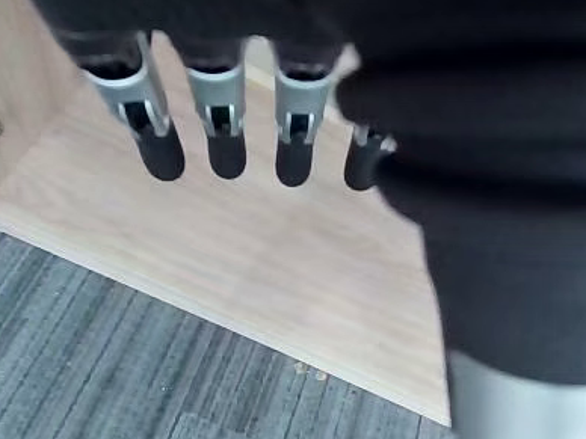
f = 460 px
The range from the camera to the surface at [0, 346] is 21 in.
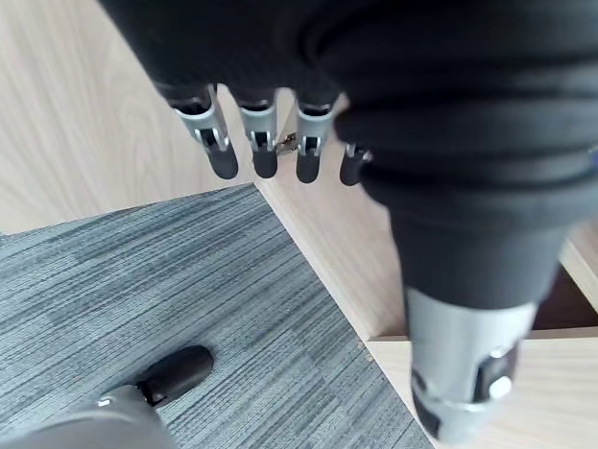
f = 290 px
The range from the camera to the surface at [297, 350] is 23 in.
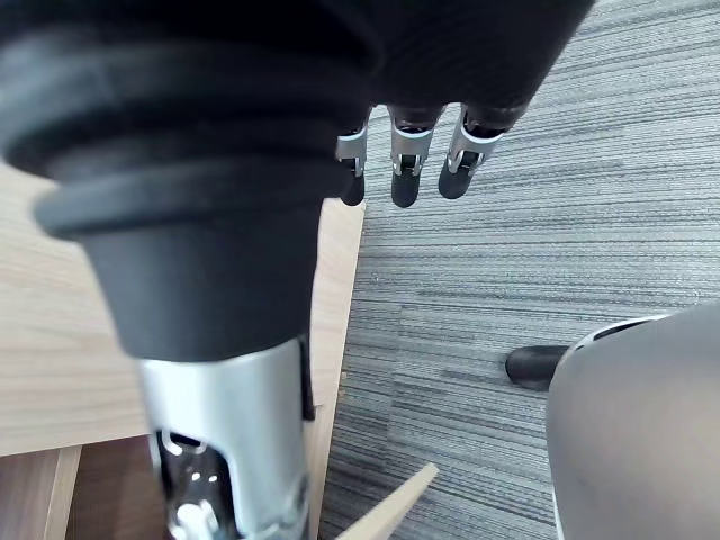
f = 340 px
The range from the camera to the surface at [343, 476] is 26 in.
